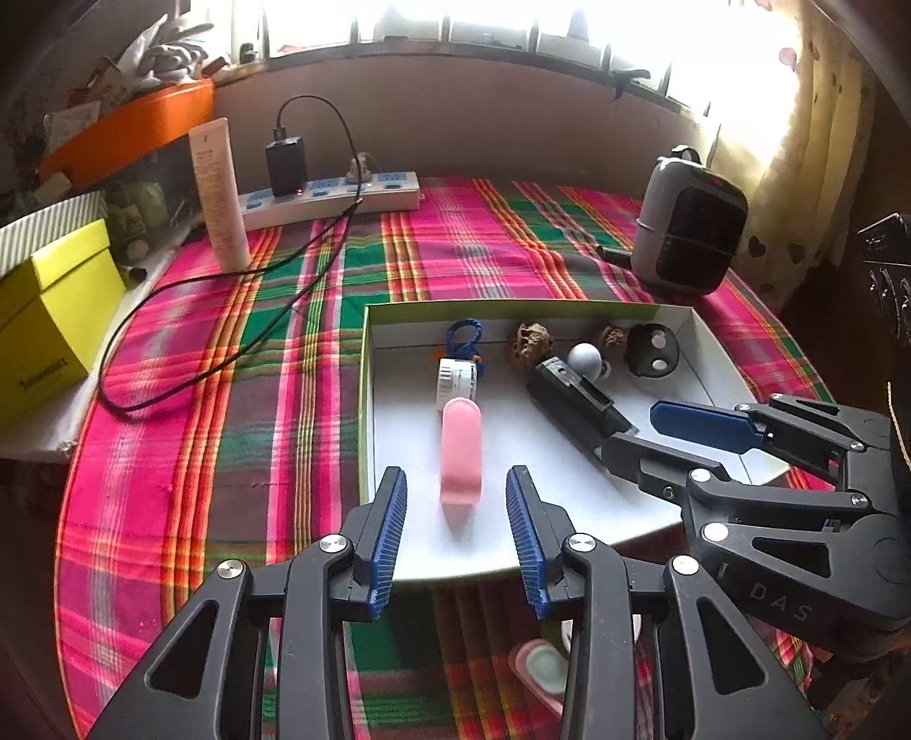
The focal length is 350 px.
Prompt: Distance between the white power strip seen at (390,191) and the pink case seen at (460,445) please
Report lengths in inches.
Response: Around 12.2 inches.

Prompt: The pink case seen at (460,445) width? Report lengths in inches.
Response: Around 0.7 inches.

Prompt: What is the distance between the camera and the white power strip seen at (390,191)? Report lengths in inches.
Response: Around 13.2 inches.

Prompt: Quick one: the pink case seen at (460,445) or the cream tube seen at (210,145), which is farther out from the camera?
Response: The cream tube.

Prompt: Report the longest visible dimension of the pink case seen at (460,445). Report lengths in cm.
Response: Around 4.8 centimeters.

